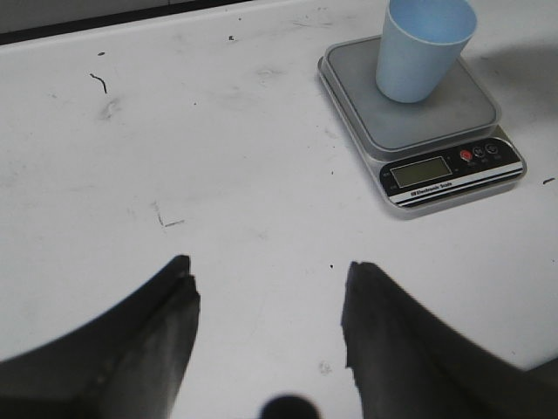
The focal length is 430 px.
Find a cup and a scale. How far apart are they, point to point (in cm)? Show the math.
Cup: pixel (427, 32), depth ≈ 40.5 cm
Scale: pixel (437, 153), depth ≈ 40.8 cm
Gap across the image ≈ 11.3 cm
Depth gap = 40.8 - 40.5 = 0.3 cm
Distance = √(gap across the image² + depth gap²) = √(11.3² + 0.3²) = 11.3 cm
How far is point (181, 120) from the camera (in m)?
0.44
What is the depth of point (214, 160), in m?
0.42
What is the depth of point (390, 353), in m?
0.09
